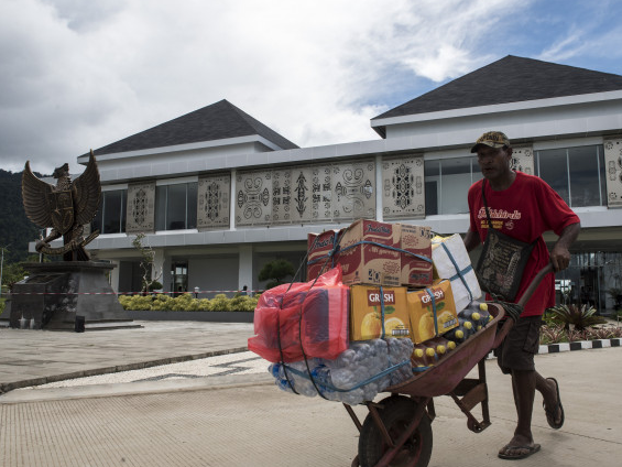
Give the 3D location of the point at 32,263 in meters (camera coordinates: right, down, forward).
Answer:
(-7.82, 0.85, 15.40)

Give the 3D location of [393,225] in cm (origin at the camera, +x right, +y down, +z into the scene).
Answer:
(41, -4, 260)

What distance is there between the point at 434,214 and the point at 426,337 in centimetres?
2142

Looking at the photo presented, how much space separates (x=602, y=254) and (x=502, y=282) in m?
22.9

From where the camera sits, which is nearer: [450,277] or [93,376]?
[450,277]

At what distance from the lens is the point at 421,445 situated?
2631 millimetres

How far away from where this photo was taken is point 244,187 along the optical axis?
88.3 ft

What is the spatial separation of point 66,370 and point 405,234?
5.52m

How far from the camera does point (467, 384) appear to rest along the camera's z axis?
3.01 metres

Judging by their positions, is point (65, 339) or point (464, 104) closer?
point (65, 339)

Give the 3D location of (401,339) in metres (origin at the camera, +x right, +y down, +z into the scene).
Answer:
(0.42, 0.50, 2.46)

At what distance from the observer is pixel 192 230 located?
2806 cm

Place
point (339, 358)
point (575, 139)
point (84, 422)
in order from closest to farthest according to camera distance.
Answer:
point (339, 358) < point (84, 422) < point (575, 139)

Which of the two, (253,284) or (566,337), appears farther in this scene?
(253,284)

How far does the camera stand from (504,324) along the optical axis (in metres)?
2.95

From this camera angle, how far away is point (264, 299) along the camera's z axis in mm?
2638

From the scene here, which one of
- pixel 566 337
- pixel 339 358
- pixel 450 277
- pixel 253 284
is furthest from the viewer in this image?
pixel 253 284

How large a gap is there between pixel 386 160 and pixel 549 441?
841 inches

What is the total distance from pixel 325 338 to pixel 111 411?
322cm

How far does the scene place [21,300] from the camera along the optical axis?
15073 millimetres

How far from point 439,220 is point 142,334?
13748mm

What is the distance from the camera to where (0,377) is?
19.9ft

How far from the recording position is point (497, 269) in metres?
3.35
